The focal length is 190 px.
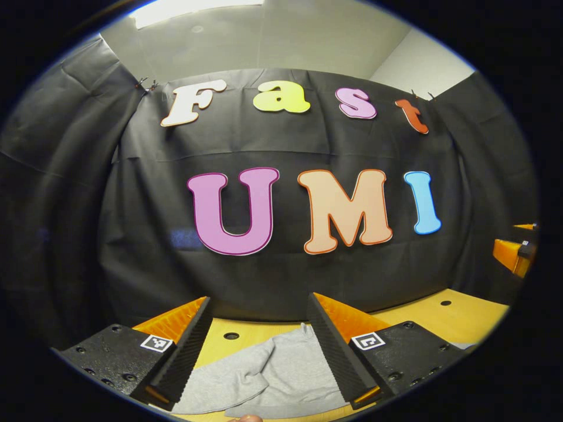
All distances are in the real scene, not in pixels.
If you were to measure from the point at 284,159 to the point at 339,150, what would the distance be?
225 mm

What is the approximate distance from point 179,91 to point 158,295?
108.1 cm

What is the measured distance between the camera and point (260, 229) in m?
0.597

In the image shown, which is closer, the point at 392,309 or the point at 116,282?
the point at 116,282

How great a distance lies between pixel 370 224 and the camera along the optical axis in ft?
2.017

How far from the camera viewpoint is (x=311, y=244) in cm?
60.4

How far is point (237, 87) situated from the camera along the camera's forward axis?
69.2 centimetres

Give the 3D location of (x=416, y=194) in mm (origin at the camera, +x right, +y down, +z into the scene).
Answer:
(575, -81, 640)

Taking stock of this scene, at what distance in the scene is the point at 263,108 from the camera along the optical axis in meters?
0.662

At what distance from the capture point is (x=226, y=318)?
0.590 m

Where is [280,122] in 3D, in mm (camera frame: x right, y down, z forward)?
(5, -386, 652)

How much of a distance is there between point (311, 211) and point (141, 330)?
58.2 centimetres

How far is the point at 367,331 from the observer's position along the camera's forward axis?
78 millimetres

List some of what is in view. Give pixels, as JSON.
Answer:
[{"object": "grey garment", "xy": [271, 375]}, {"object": "wooden table", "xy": [441, 319]}]

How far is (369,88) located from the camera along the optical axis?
0.738m

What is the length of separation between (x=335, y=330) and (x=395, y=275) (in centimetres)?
65.8
